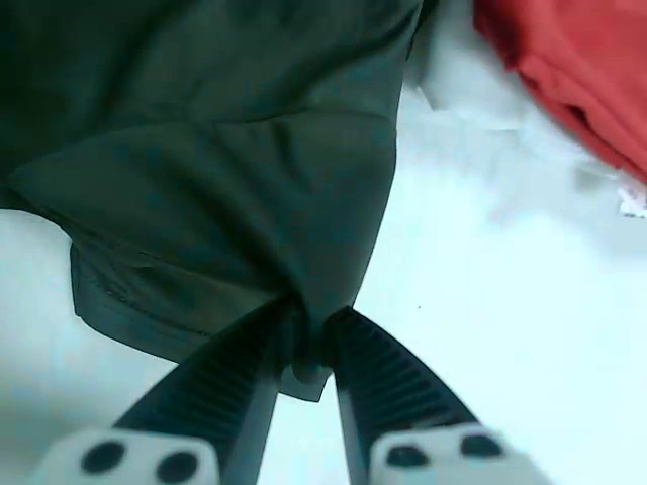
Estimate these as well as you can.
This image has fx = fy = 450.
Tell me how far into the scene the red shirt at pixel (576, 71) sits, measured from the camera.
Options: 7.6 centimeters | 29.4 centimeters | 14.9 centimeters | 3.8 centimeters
14.9 centimeters
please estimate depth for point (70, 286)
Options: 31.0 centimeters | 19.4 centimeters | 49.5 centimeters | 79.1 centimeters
19.4 centimeters
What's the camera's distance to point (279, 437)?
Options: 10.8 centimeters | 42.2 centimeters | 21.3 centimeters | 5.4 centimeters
21.3 centimeters
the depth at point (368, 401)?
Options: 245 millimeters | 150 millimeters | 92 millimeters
92 millimeters
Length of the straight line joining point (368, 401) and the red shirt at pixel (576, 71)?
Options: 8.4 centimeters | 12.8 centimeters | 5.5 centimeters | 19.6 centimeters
12.8 centimeters
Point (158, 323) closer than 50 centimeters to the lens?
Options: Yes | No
Yes
